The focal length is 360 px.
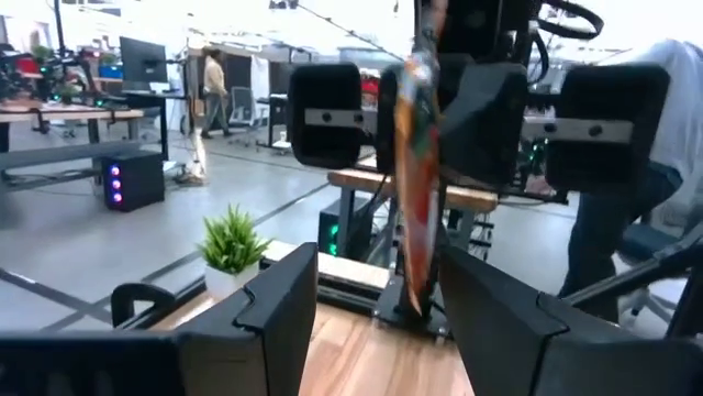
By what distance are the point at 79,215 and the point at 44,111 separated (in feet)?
2.89

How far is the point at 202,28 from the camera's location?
460.7cm

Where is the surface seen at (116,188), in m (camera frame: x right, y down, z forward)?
(-2.103, -0.109, 3.130)

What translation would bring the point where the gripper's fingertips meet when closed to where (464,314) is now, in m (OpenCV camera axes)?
(0.017, 0.009, -0.021)

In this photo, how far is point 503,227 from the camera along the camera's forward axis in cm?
368.8

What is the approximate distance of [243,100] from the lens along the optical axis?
523.6 cm

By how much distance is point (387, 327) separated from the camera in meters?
0.59

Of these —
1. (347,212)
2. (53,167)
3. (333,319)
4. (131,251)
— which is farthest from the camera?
(53,167)

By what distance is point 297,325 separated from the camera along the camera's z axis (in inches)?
3.07

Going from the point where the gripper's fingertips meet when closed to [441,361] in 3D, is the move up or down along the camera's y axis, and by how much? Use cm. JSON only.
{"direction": "down", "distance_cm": 21.7}

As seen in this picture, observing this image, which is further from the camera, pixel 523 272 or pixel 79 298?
pixel 523 272

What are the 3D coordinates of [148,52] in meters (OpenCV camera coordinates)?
(-2.203, -1.595, 3.783)

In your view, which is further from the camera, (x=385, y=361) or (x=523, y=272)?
(x=523, y=272)

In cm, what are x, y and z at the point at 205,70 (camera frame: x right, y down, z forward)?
(-205.8, -180.5, 491.7)

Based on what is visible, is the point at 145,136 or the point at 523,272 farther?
the point at 145,136

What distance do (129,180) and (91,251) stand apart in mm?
859

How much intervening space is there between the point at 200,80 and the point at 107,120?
68.96 inches

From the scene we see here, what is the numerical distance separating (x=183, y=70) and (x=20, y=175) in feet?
6.62

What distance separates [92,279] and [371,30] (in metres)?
4.11

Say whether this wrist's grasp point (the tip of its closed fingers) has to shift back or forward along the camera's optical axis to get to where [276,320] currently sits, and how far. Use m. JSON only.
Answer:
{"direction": "back", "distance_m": 0.047}

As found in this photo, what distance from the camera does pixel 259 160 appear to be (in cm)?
535.6

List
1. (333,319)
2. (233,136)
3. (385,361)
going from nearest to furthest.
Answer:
1. (385,361)
2. (333,319)
3. (233,136)

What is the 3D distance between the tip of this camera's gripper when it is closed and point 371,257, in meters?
2.19

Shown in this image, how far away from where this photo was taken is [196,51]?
459.7 centimetres

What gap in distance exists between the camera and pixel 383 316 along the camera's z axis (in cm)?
58.6

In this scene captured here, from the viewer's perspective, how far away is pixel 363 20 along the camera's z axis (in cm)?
460.7

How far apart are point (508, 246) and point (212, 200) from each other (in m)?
2.97
